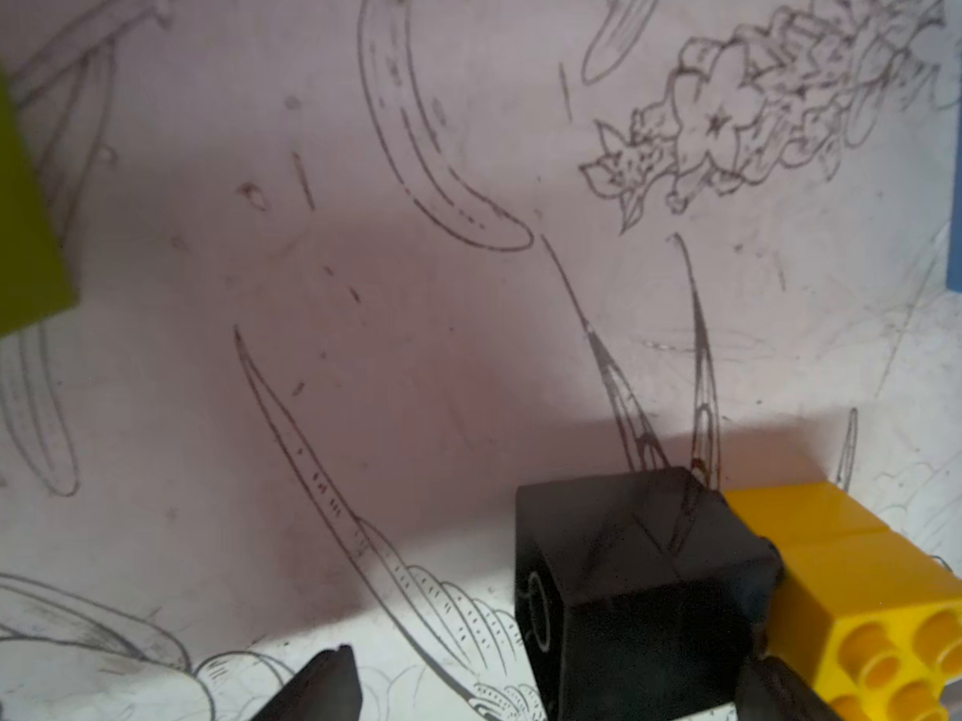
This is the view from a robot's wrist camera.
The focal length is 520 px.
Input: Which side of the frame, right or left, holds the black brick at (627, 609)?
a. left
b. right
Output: b. right
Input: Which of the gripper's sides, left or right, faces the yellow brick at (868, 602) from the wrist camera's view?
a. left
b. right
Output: b. right
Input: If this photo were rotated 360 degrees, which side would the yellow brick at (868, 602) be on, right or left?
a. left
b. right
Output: b. right
